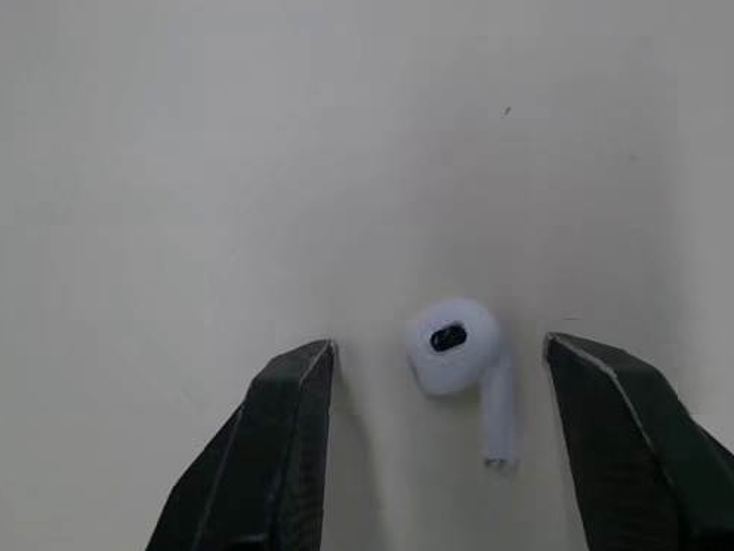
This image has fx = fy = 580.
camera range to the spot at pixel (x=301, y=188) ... 10.6 cm
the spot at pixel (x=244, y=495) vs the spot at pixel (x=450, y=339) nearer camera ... the spot at pixel (x=244, y=495)
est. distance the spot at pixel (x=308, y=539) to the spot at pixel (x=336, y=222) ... 5.3 cm
